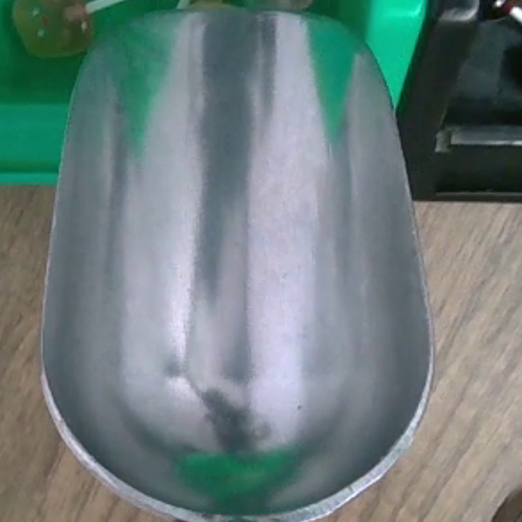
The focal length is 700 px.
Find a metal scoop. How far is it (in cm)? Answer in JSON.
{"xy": [239, 323], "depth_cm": 10.4}
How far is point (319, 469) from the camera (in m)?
0.09
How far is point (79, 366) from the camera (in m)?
0.10
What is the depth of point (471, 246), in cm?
22.5
